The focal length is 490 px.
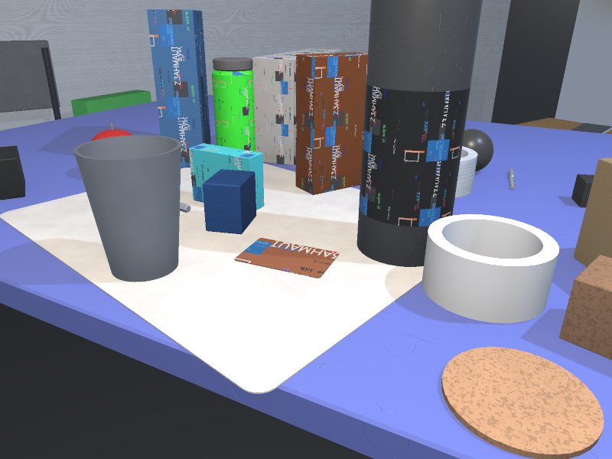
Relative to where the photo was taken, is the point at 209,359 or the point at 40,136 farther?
the point at 40,136

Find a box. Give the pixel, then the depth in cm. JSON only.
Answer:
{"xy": [330, 120], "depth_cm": 59.3}

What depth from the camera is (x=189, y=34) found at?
2.140 feet

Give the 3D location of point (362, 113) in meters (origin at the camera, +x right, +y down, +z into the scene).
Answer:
(0.071, -0.147, 0.618)

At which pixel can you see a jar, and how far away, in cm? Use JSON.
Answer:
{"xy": [234, 102], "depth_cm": 70.4}

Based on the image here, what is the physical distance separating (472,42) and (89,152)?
0.322m

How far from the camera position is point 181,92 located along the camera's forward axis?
68.1 centimetres

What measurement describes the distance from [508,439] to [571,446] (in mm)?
32

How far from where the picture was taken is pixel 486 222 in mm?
425

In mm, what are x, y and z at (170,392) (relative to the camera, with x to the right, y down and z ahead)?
(-377, 453, 1354)

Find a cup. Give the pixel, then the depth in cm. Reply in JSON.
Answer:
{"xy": [135, 202], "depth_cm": 37.8}

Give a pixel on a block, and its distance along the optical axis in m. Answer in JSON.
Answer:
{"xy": [229, 201], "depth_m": 0.493}

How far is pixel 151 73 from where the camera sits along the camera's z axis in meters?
2.621

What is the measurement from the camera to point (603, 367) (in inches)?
12.63

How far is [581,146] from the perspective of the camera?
0.876 meters

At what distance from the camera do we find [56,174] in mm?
689

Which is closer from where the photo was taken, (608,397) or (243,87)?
(608,397)

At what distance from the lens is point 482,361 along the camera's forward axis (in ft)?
1.046

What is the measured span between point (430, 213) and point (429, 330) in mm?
113

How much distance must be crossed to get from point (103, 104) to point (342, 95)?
2020mm

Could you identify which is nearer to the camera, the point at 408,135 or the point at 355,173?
the point at 408,135
